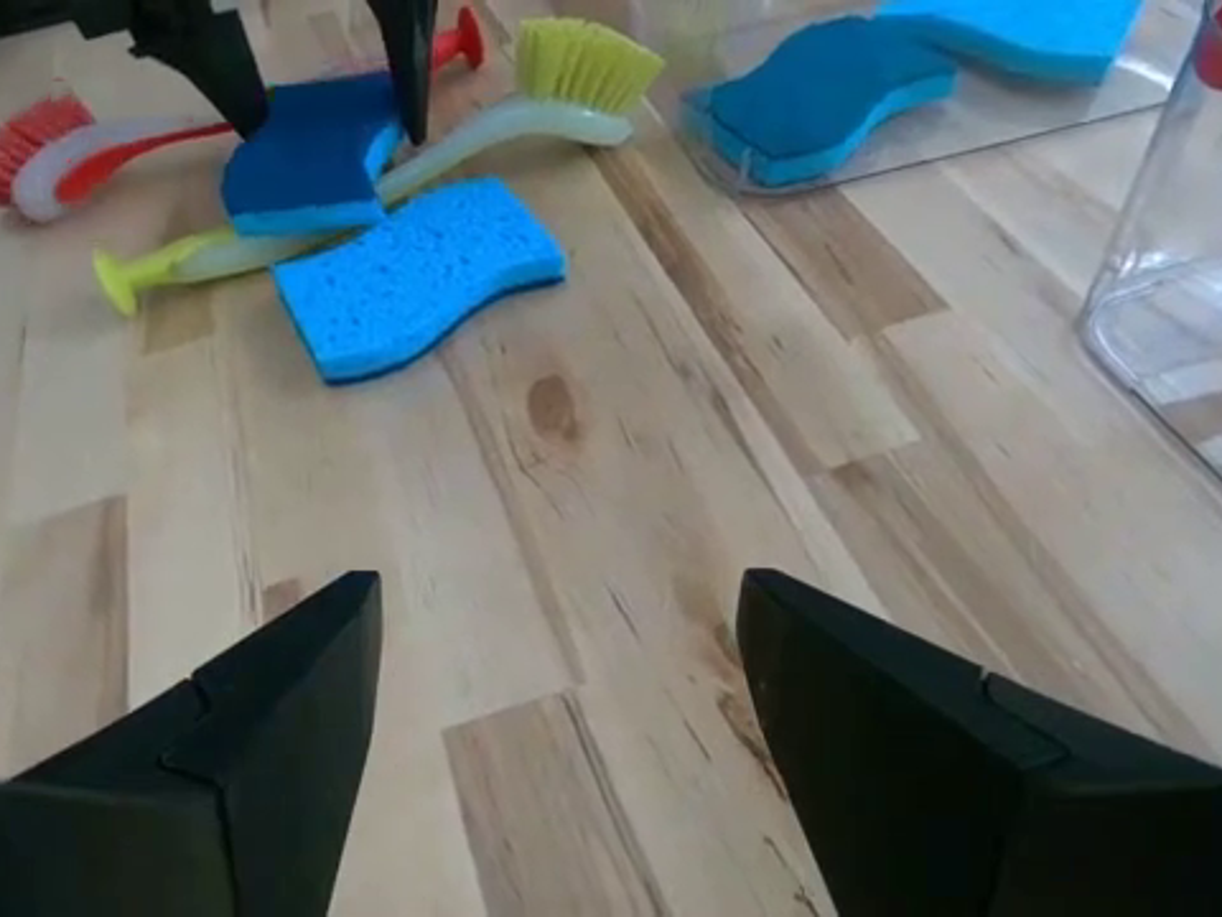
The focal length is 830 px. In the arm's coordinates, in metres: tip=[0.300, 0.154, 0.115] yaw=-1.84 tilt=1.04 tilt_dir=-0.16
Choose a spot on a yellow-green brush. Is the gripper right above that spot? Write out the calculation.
Yellow-green brush: at (484, 128)
Where the gripper would land: (629, 843)
Gap right in the picture ≈ -0.034 m
Gap up in the picture ≈ 0.287 m
Picture right, in the arm's axes = (cos(yaw), sin(yaw)) = (cos(-1.84), sin(-1.84)) = (-0.266, -0.964)
Picture up, in the arm's axes = (-sin(yaw), cos(yaw)) = (0.964, -0.266)
Move = gap right · picture right + gap up · picture up = -0.034 · (-0.266, -0.964) + 0.287 · (0.964, -0.266) = (0.286, -0.044) m
Target = tip + move = (0.300, 0.154) + (0.286, -0.044) = (0.586, 0.110) m
Distance to move = √(0.286² + (-0.044)²) = 0.289 m
Lined up (within 0.02 m)? 0.289 ≥ 0.02, so no
